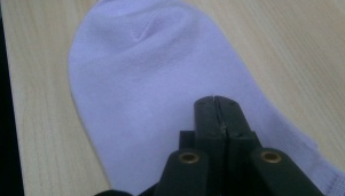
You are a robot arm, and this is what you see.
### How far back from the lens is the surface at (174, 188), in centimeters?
5.4

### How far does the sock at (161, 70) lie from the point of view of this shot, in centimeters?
13.2

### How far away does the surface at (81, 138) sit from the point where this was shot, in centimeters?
12.1

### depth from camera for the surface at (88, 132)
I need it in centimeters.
12.2

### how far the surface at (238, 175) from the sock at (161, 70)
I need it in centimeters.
7.6

